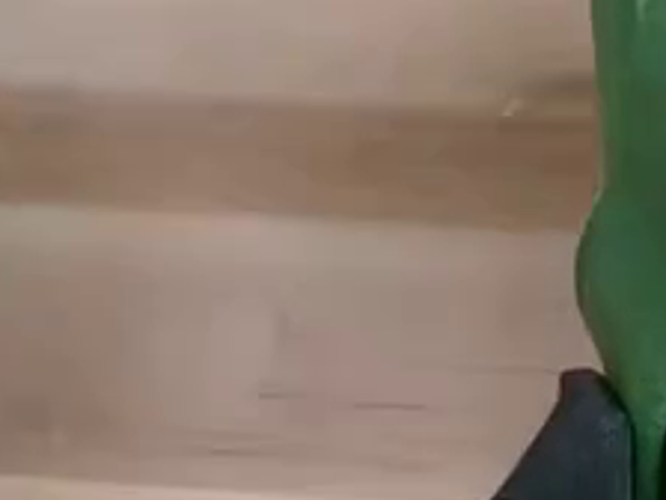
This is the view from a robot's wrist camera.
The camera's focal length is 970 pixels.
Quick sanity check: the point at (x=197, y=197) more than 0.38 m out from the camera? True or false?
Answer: False
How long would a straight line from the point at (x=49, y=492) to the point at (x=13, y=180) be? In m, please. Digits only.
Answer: 0.052
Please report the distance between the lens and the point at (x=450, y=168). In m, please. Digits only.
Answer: 0.143
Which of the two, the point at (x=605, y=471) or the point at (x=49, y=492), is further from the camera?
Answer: point at (x=49, y=492)
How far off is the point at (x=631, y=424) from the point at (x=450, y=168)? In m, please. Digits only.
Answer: 0.063
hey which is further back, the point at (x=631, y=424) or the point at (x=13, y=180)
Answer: point at (x=13, y=180)
